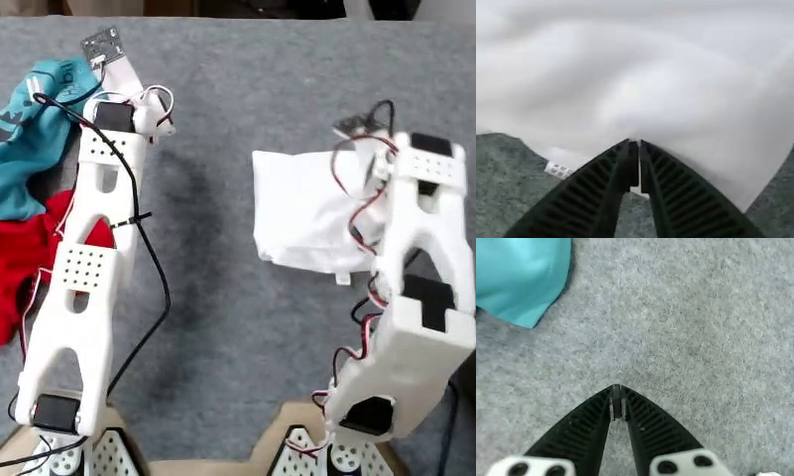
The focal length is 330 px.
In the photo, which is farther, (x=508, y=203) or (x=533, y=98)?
(x=508, y=203)

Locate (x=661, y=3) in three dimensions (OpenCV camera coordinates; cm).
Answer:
(0.9, -4.0, 11.5)

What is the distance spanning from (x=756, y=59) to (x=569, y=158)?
8.9 centimetres

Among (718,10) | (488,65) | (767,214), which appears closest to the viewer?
(718,10)

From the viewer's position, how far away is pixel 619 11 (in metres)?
0.118

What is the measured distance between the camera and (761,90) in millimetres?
124

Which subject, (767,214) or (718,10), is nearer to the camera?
(718,10)

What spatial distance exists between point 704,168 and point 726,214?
0.048 m

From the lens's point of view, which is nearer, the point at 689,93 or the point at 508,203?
the point at 689,93

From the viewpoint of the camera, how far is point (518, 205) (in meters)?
0.184

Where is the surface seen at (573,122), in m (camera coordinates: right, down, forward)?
(-0.026, 0.001, 0.143)

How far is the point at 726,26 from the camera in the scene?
0.380 feet

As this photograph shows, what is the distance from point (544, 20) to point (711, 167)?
0.286 feet

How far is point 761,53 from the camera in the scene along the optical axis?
0.388ft

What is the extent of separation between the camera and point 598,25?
0.122 meters

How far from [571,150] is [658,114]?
0.043 meters

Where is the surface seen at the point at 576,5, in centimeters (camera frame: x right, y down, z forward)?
(-2.1, -4.0, 11.8)

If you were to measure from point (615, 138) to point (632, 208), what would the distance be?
5.1 cm

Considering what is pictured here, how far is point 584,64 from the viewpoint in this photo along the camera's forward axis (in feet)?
0.419

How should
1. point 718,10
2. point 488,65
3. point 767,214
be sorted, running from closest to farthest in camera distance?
point 718,10 → point 488,65 → point 767,214

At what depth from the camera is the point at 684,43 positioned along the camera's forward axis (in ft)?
0.399

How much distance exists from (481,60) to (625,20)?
0.193ft

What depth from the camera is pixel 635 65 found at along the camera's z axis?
128 millimetres
